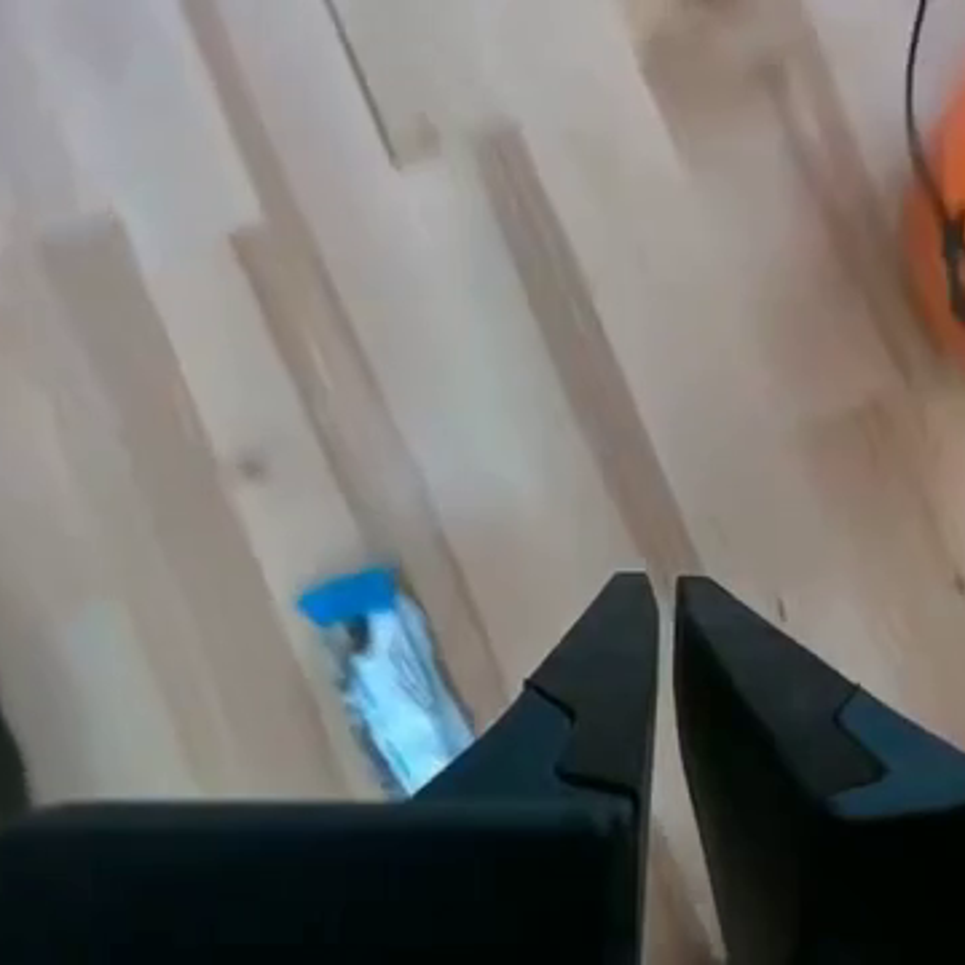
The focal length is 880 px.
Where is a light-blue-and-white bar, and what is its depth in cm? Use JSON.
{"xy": [384, 671], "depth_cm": 26.1}
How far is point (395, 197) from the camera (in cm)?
28.1
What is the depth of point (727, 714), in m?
0.081
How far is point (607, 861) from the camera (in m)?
0.035
